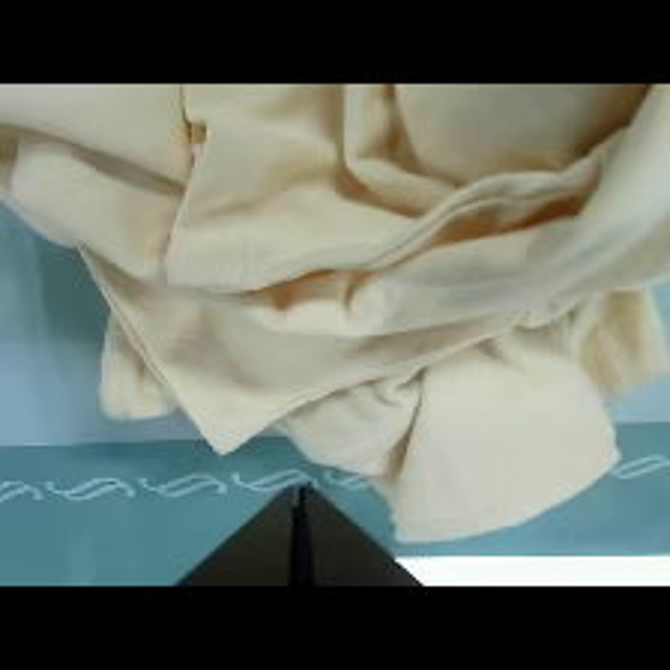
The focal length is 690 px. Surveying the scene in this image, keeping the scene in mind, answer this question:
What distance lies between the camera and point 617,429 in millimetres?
281

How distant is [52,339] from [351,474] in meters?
0.128

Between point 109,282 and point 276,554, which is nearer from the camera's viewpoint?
point 276,554

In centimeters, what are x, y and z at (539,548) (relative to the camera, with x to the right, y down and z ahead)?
(10.8, 7.7, 29.9)

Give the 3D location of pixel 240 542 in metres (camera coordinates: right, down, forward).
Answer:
(-0.011, 0.038, 0.151)

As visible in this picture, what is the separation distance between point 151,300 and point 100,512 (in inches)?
3.86

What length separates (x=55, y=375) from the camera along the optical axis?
258mm

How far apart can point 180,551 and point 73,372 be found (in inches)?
3.50

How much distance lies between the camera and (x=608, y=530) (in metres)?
0.297

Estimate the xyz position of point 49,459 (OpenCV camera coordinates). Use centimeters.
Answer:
(-9.6, 3.4, 27.2)

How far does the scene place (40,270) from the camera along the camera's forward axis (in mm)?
243

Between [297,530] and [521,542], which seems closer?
[297,530]

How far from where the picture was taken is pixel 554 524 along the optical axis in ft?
0.968

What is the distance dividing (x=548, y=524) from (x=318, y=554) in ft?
0.587

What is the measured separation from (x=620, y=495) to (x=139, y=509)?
0.202 metres

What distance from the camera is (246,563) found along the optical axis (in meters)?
0.140

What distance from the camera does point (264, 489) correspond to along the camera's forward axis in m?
0.281

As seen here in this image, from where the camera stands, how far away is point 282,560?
0.149m

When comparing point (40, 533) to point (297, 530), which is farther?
point (40, 533)

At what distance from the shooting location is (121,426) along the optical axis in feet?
0.881

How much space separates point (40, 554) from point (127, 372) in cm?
9.5
